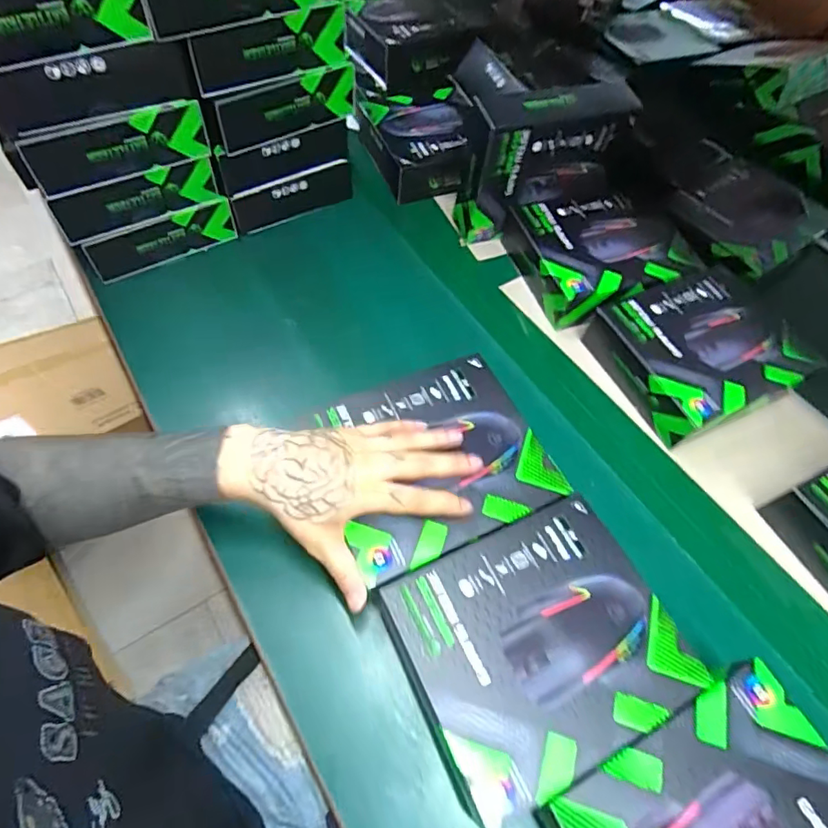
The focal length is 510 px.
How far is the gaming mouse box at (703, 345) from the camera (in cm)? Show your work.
Edge pixels: (583, 337), (823, 363)
Actual size ≈ 26.0 cm
Apparent size = sqrt((823 - 583)^2 + (363 - 337)^2) = 241 px
Distance from the camera = focal length * actual size / apparent size = 510 * 26.0 / 241 = 55.0 cm
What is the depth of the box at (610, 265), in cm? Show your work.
Edge pixels: (525, 282), (665, 218)
Actual size ≈ 18.6 cm
Apparent size = sqrt((665 - 525)^2 + (282 - 218)^2) = 154 px
Distance from the camera = focal length * actual size / apparent size = 510 * 18.6 / 154 = 61.6 cm
